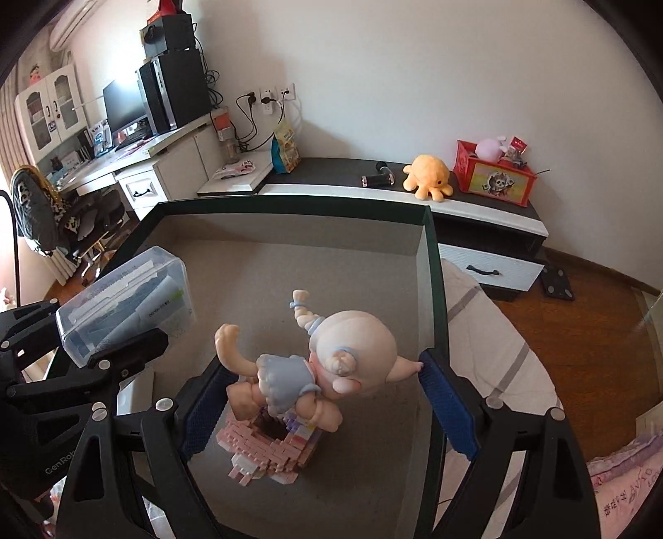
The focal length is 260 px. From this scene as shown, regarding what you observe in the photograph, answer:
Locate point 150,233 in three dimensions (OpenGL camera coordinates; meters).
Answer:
(-0.193, 0.056, -0.227)

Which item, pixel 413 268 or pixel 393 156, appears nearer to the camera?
pixel 413 268

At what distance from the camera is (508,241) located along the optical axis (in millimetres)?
829

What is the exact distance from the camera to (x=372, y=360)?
94 mm

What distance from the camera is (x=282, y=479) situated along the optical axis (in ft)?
0.333

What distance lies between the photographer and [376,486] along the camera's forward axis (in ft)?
0.368

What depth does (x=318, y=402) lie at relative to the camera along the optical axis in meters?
0.095

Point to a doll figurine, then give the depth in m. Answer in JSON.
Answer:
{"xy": [319, 365], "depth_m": 0.099}

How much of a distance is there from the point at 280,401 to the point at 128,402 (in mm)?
133

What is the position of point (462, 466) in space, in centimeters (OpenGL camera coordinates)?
(8.4, -11.3, -11.2)

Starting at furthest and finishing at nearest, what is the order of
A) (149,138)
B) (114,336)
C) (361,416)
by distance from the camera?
(149,138), (361,416), (114,336)

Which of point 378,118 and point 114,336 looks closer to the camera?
point 114,336

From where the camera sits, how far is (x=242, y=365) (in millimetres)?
98

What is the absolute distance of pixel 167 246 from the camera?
25.3 cm

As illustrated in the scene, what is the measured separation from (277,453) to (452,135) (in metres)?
1.225

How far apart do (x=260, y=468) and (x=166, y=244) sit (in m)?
0.254

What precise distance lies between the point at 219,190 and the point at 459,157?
102.3 centimetres

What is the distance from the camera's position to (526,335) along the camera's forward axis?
2.857ft
